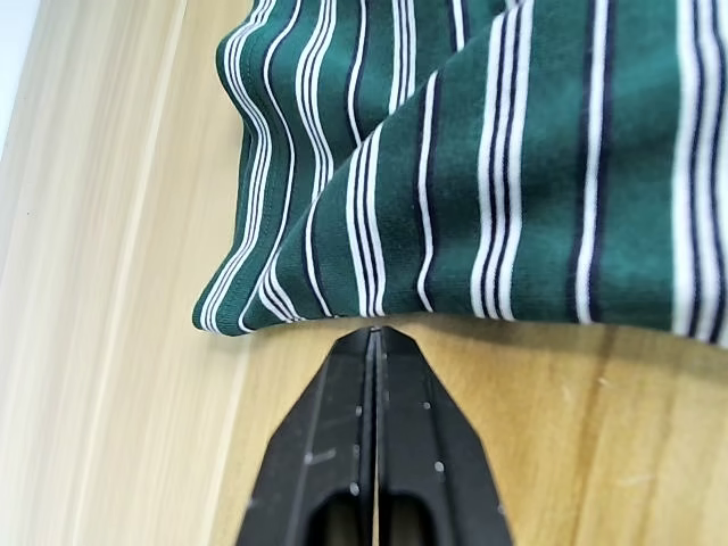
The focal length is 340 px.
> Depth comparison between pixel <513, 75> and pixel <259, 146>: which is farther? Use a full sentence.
Between pixel <513, 75> and pixel <259, 146>, the one lying at greater depth is pixel <259, 146>.
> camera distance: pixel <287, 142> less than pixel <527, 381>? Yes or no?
no
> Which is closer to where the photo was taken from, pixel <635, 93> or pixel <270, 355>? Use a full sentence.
Of pixel <635, 93> and pixel <270, 355>, the camera is closer to pixel <635, 93>.
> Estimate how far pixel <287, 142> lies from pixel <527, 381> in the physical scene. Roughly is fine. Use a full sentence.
Pixel <287, 142> lies at a distance from pixel <527, 381> of about 12 cm.
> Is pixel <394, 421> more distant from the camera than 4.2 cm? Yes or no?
yes
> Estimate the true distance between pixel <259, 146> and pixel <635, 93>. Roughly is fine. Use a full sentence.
The segment joining pixel <259, 146> and pixel <635, 93> has a length of 13 cm.
